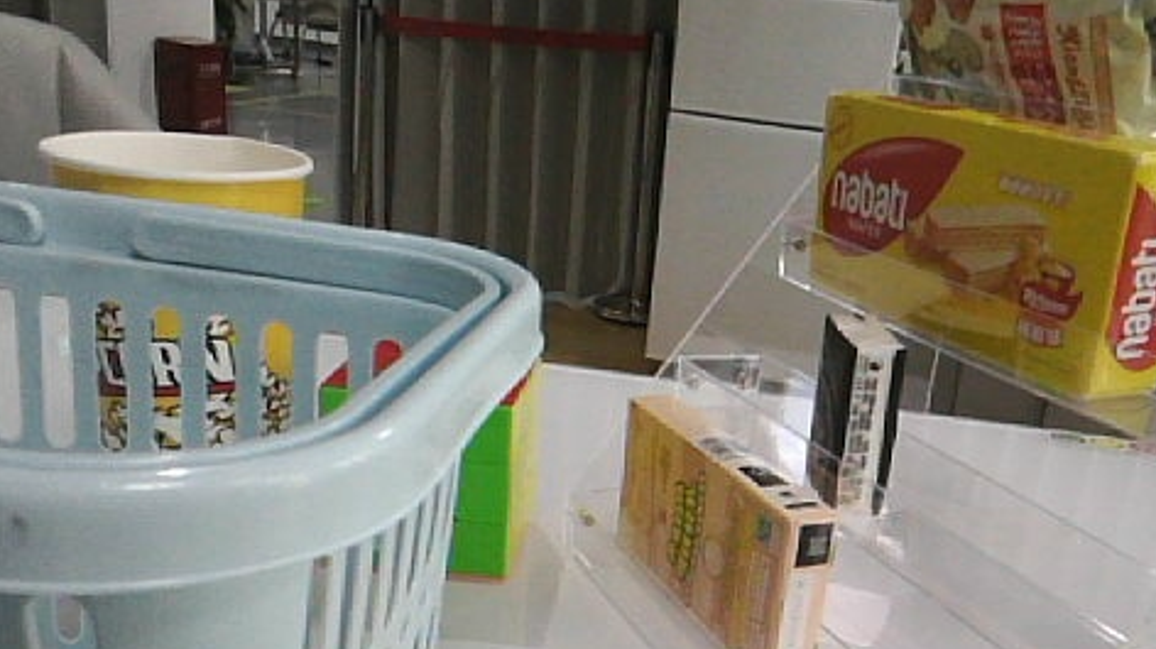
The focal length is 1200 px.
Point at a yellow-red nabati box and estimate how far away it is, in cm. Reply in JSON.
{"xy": [1032, 243], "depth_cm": 46.7}
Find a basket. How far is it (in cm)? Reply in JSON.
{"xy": [177, 574], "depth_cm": 20.5}
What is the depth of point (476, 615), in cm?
55.0
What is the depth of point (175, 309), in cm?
40.6
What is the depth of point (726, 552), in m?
0.516
